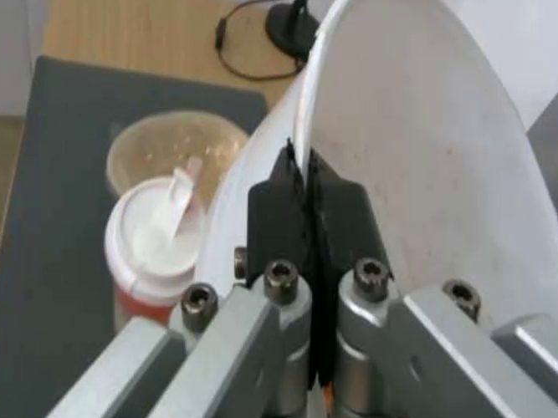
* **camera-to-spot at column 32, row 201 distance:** 51.2 centimeters
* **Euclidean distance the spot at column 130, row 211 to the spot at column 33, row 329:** 20.7 centimeters
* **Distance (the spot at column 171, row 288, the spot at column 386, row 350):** 25.8 centimeters
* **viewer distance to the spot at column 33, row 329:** 44.2 centimeters
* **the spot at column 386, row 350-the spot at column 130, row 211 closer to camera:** The spot at column 386, row 350
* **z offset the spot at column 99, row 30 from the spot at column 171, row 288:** 39.9 centimeters
